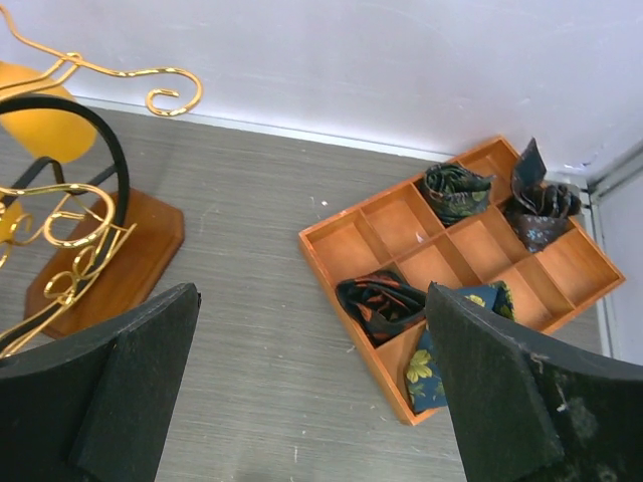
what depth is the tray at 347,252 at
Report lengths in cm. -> about 54.5 cm
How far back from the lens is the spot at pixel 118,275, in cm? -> about 50.1 cm
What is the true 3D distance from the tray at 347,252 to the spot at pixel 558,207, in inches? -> about 11.1 in
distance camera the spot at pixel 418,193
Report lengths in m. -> about 0.537 m
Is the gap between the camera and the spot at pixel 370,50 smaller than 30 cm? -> no
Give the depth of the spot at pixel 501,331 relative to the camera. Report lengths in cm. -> about 9.5 cm
